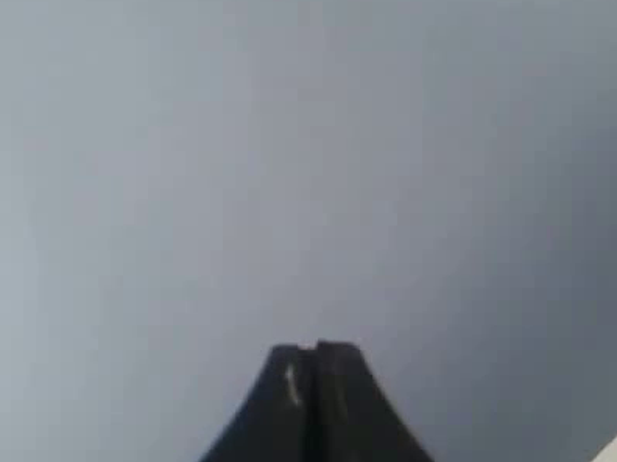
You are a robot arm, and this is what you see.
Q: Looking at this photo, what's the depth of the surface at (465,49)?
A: 93.3 cm
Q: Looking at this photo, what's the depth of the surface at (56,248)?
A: 89.9 cm
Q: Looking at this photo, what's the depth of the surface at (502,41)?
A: 93.5 cm
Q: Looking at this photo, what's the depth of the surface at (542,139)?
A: 93.8 cm
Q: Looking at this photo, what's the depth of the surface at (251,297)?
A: 91.7 cm
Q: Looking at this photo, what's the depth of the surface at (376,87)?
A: 92.6 cm
